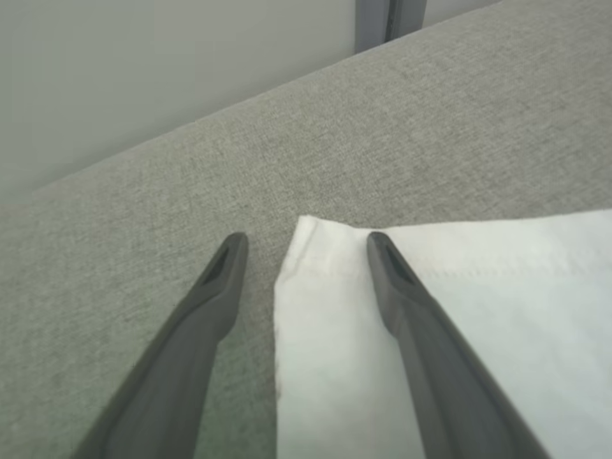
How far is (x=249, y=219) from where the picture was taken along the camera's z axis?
0.12 m

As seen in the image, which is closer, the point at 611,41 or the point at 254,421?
the point at 254,421

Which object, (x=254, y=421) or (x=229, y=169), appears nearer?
(x=254, y=421)

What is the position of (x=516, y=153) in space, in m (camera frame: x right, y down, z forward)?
(0.075, -0.027, 0.107)

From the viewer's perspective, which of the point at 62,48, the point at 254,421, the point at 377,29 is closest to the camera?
the point at 254,421

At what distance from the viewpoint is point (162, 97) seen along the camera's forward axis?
1.352 ft

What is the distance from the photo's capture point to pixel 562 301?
8.6 cm

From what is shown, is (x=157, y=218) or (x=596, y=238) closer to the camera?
(x=596, y=238)

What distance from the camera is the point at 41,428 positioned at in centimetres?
10.0

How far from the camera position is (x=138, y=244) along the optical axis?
0.12 metres

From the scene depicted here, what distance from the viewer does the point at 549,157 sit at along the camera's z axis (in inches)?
4.09

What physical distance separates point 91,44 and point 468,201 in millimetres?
410

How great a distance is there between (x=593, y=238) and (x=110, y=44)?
0.44 metres

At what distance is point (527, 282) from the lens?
0.09 metres

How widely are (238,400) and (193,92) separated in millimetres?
423

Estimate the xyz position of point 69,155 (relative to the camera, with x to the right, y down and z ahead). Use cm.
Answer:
(-33.8, -10.6, 44.5)

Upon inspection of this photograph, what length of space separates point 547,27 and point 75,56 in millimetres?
425

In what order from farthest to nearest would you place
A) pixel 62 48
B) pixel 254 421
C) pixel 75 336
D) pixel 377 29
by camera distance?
pixel 377 29 → pixel 62 48 → pixel 75 336 → pixel 254 421

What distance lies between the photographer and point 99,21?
0.31 metres

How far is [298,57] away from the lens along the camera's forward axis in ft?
1.36

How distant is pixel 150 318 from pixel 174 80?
380 mm

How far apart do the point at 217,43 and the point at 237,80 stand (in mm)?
58

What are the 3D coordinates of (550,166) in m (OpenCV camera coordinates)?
(0.085, -0.022, 0.103)
